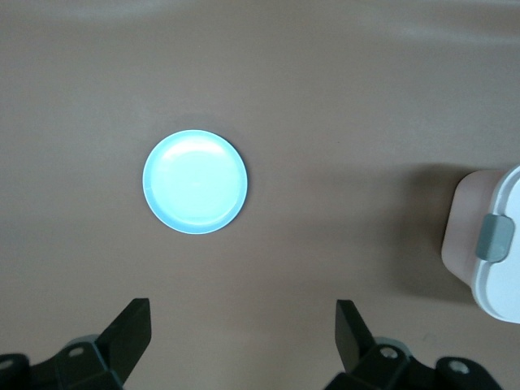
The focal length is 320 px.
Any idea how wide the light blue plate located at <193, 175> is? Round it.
0.18 m
